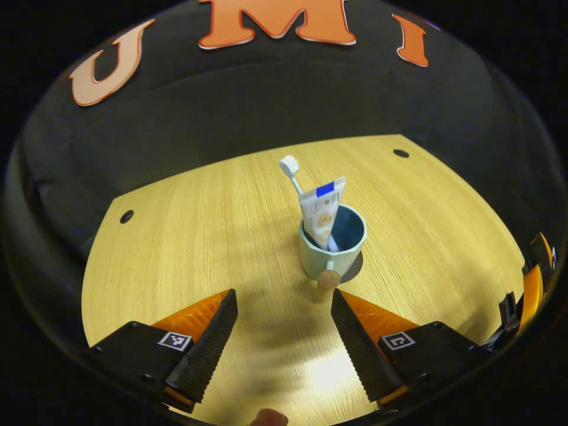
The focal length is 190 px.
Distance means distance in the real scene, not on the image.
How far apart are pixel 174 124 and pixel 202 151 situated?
4.69 inches

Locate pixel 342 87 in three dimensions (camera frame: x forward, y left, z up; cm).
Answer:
(36.3, -14.7, 36.0)

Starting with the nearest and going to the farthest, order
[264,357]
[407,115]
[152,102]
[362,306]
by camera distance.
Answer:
[362,306], [264,357], [152,102], [407,115]

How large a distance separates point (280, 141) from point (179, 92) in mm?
307

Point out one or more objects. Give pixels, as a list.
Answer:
- dark round coaster [354,267]
- wooden tabletop [189,237]

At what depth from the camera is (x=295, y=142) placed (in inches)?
19.46

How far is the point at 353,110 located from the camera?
42.6 cm

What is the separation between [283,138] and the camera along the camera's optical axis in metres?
0.477

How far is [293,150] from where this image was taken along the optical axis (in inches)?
19.19

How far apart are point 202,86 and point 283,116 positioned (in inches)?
8.65

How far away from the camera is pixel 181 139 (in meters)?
0.401

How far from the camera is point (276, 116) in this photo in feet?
1.365

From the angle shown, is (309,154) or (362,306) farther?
(309,154)

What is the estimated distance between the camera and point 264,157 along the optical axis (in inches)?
18.73

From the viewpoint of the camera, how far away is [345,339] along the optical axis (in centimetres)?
9.1

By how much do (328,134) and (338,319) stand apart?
0.516m

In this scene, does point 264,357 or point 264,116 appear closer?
point 264,357

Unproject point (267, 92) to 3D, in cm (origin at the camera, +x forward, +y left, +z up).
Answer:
(35.6, 3.7, 31.8)
